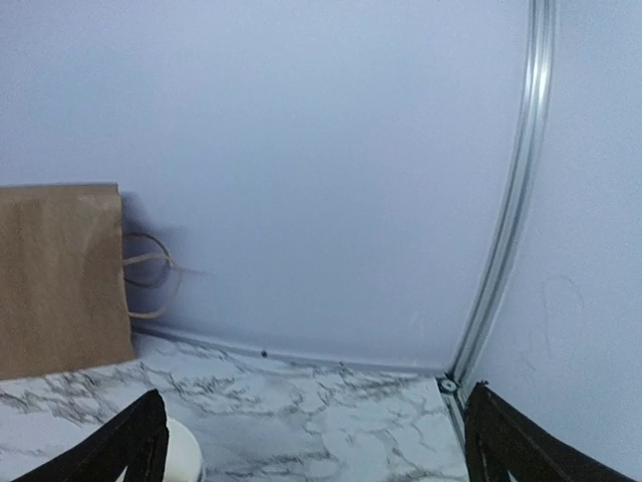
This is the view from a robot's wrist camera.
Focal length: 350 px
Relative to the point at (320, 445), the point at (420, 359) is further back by 0.18 meters.
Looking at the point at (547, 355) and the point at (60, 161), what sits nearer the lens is the point at (547, 355).
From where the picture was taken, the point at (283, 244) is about 0.50 meters away.
